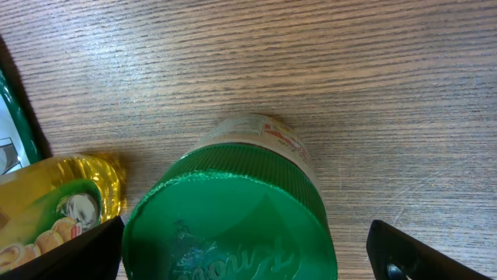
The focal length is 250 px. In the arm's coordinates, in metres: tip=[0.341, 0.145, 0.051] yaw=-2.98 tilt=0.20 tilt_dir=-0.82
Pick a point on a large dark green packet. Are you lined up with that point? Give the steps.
Large dark green packet: pixel (19, 152)
Going straight down, the gripper lands at: (245, 231)
Error right in the image ≈ -0.156 m
Error up in the image ≈ 0.007 m
Image right, in the arm's axes = (cos(yaw), sin(yaw)) = (cos(-2.98), sin(-2.98)) = (-0.987, -0.161)
Image up, in the arm's axes = (-sin(yaw), cos(yaw)) = (0.161, -0.987)
Move = error right × image right + error up × image up = -0.156 × (-0.987, -0.161) + 0.007 × (0.161, -0.987) = (0.155, 0.018) m
Goal = tip + move = (0.341, 0.145) + (0.155, 0.018) = (0.496, 0.163) m
Length of the move = √(0.155² + 0.018²) = 0.156 m
Lined up (within 0.02 m)? 0.156 ≥ 0.02, so no
